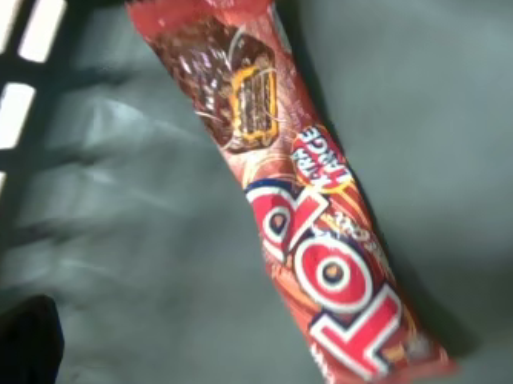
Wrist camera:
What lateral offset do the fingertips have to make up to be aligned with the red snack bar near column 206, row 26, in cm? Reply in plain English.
Measured left/right from the fingertips, the red snack bar near column 206, row 26 sits 2.9 centimetres left.
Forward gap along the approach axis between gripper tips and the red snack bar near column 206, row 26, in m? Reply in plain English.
Along the gripper's pointing direction, the red snack bar near column 206, row 26 lies ahead of the fingertips by 0.102 metres.
